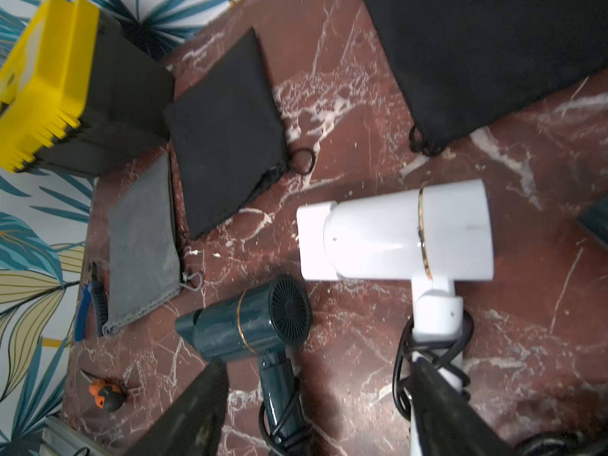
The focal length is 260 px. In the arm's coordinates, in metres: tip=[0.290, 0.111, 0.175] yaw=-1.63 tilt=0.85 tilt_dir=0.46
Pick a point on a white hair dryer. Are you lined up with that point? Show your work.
White hair dryer: pixel (393, 232)
Where the gripper would land if lowered straight down: (400, 329)
Offset right in the image ≈ 0.009 m (measured in the arm's xy plane; from this camera angle, the point appears left of the landing spot)
Offset up in the image ≈ 0.066 m
Image right, in the arm's axes = (cos(yaw), sin(yaw)) = (cos(-1.63), sin(-1.63)) = (-0.059, -0.998)
Image up, in the arm's axes = (-sin(yaw), cos(yaw)) = (0.998, -0.059)
Move = offset right × image right + offset up × image up = 0.009 × (-0.059, -0.998) + 0.066 × (0.998, -0.059) = (0.065, -0.013) m
Target = tip + move = (0.290, 0.111) + (0.065, -0.013) = (0.355, 0.098) m
Distance to move = √(0.065² + (-0.013)²) = 0.066 m
Lined up (within 0.02 m)? 0.066 ≥ 0.02, so no
